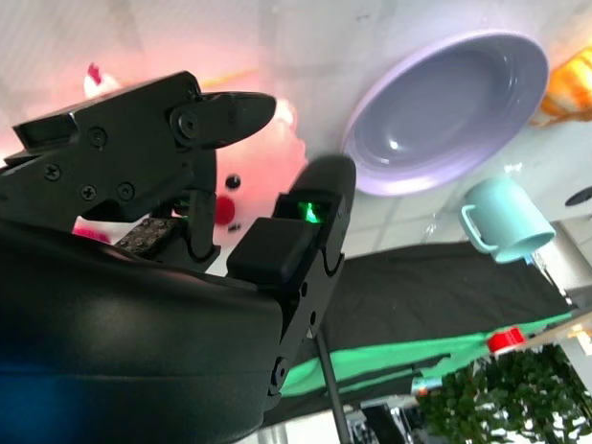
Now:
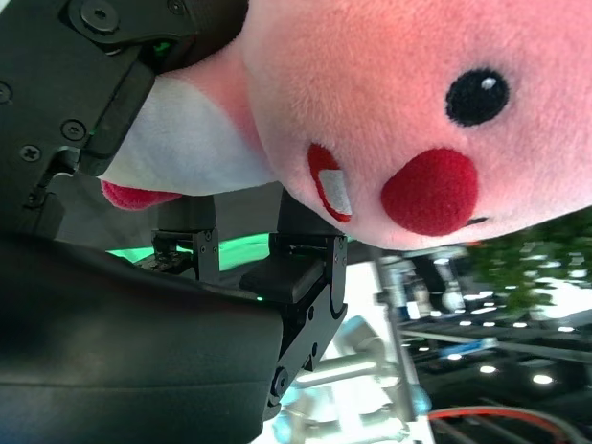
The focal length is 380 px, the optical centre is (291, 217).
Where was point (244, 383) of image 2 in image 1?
on the gripper
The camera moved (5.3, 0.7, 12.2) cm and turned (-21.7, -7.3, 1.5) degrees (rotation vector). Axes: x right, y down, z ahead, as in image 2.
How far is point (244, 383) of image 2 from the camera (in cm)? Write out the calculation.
Same point in image 1: it moves with the camera, so can't triangulate
Depth by eye ≈ 7.5 cm
